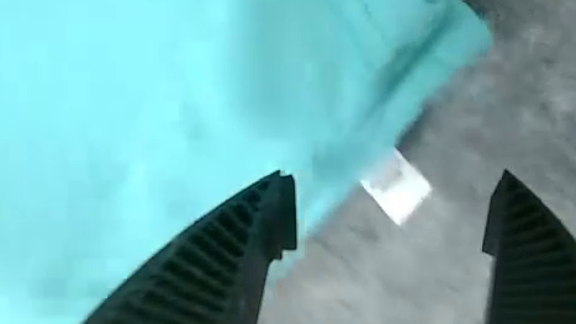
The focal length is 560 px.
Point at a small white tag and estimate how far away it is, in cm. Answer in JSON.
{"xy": [395, 185], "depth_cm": 14.9}
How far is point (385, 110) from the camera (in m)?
0.14
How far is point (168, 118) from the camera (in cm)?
15.7
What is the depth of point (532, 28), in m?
0.13
